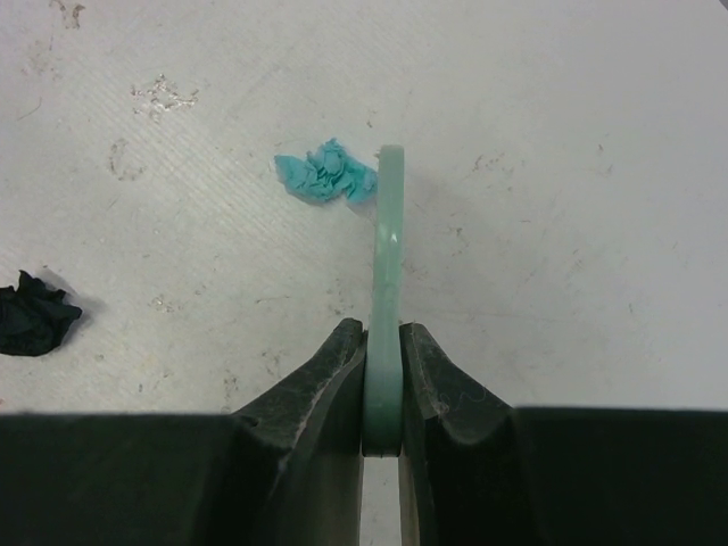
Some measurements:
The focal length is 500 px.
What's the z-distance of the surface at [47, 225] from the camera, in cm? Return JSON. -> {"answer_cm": 29.3}
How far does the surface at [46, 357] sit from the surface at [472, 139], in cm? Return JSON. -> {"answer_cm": 29.7}
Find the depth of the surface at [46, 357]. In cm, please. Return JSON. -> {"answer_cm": 29.1}
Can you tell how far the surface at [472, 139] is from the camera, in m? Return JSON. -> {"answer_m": 0.337}
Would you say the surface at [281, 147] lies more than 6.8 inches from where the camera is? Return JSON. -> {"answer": true}
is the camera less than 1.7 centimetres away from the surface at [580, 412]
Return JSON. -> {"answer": false}
